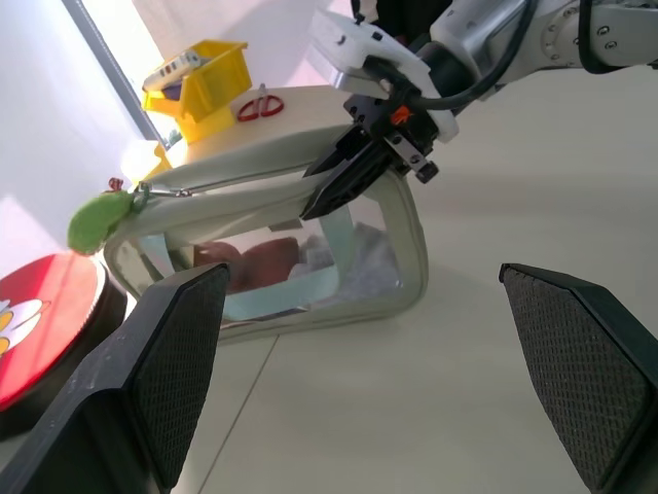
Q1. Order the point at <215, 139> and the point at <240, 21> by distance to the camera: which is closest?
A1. The point at <215, 139>

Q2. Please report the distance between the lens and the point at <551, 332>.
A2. Approximately 8.1 centimetres

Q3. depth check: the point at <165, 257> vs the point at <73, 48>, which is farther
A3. The point at <73, 48>

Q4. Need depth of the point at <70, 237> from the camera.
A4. Approximately 29.4 centimetres

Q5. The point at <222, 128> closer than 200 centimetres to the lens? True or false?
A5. True

